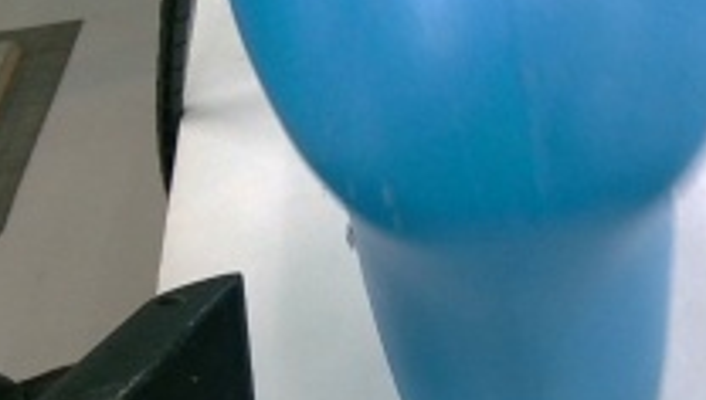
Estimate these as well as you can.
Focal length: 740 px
<question>For the surface at (83, 8) and the bottle located at (490, 72), whose distance to the camera is larger?</question>
<answer>the surface at (83, 8)</answer>
<question>For the surface at (276, 194) and the surface at (120, 161), whose distance to the camera is larger?</question>
<answer>the surface at (120, 161)</answer>
<question>For the surface at (113, 184) and the surface at (174, 55), whose distance to the camera is larger?</question>
<answer>the surface at (113, 184)</answer>
<question>For the surface at (110, 66) and the surface at (690, 344), whose distance to the camera is larger?</question>
<answer>the surface at (110, 66)</answer>
<question>What's the length of the vector from the surface at (174, 55) to the bottle located at (490, 72)?</question>
<answer>about 26.2 cm</answer>
<question>How far from the surface at (83, 8) is the surface at (110, 66)?</question>
<answer>about 23.7 cm</answer>
